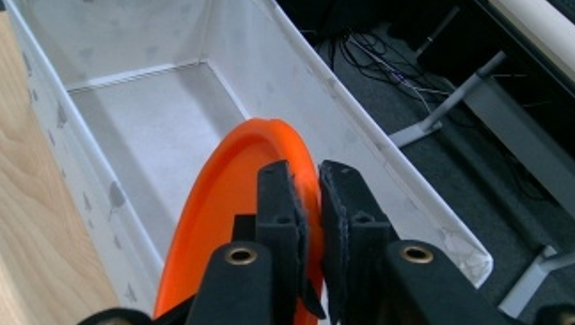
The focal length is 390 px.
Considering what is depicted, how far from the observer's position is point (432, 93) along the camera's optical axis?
2.017 m

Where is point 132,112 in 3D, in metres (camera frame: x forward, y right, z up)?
(0.523, -0.214, 0.068)

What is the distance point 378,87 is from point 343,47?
28.4 centimetres

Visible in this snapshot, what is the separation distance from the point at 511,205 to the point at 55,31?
192.5 cm

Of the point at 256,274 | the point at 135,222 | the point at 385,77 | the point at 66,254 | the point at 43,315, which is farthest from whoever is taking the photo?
the point at 385,77

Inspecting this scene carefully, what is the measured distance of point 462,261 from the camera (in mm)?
390

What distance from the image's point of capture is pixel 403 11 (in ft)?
6.887

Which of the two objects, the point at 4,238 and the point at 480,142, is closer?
the point at 4,238

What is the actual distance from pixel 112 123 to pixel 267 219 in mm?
484

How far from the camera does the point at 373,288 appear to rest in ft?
0.265

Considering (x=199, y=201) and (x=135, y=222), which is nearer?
(x=199, y=201)

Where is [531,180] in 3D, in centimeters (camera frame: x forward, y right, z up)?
(192.0, 119.5, -8.7)

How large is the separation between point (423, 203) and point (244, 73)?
0.314m

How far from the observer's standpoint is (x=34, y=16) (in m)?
0.396

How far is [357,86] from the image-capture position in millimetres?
1854

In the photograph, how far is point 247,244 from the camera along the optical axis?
75 millimetres

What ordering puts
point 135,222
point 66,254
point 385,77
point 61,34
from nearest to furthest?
1. point 135,222
2. point 66,254
3. point 61,34
4. point 385,77

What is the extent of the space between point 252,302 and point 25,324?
41.1 cm

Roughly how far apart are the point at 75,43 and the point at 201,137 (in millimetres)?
194

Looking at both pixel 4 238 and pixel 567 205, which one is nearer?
pixel 4 238

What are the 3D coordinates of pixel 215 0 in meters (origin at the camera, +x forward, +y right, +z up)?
(0.535, -0.100, 0.225)

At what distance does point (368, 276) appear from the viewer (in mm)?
81

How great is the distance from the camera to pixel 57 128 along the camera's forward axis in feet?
1.092
